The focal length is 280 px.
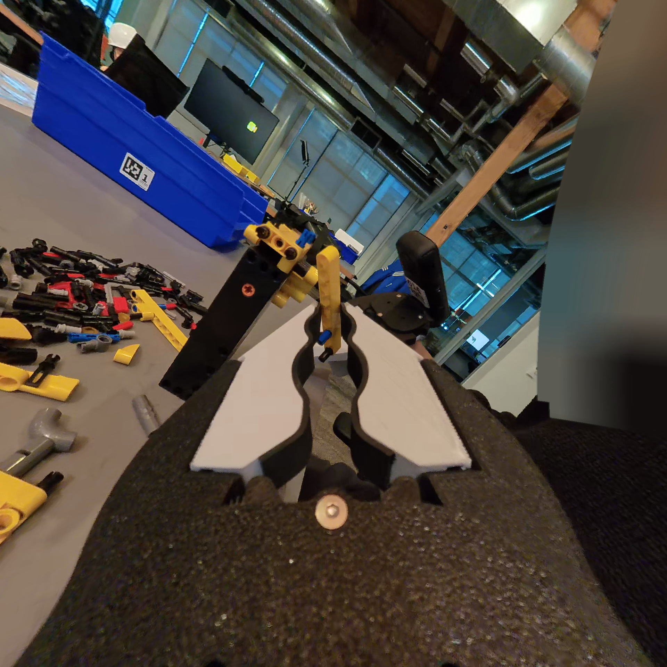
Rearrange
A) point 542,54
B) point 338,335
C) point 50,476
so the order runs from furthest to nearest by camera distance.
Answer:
point 542,54 → point 338,335 → point 50,476

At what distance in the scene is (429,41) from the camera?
10.501 ft

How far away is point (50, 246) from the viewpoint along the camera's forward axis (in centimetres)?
20.9

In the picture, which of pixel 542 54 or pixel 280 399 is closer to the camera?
pixel 280 399

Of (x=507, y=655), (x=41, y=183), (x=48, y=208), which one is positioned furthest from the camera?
(x=41, y=183)

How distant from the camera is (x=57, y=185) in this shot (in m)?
0.28

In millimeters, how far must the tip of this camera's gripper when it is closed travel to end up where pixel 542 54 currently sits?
2928

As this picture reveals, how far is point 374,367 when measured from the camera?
0.303 ft

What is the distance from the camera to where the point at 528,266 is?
137.71 inches

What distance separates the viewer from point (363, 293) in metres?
2.31

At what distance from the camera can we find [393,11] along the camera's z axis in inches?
125.80

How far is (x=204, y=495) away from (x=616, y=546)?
0.23m

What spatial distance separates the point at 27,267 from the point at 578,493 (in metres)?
0.38

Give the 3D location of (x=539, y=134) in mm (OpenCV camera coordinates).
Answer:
(2029, -1961, 2759)

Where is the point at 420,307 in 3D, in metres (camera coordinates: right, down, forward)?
(0.099, -0.029, 0.318)

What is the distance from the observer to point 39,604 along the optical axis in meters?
0.08

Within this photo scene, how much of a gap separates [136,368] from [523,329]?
326.6 centimetres

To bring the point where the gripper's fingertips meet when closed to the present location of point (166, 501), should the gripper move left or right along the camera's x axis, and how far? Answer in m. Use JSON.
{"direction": "left", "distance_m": 0.034}

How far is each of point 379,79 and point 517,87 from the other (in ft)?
6.98

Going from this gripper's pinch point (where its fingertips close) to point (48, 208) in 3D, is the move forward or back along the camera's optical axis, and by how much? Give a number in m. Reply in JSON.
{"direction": "forward", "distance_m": 0.092}

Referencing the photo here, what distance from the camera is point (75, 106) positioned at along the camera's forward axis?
0.36m

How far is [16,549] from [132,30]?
3.01m

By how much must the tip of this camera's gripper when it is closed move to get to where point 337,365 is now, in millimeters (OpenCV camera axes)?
(4, 51, 159)

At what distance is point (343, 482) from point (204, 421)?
9.15 inches

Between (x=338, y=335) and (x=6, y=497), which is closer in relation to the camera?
(x=6, y=497)

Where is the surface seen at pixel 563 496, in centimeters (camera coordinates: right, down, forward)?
(15.7, 11.1, 19.1)

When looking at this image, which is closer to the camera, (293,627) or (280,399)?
(293,627)
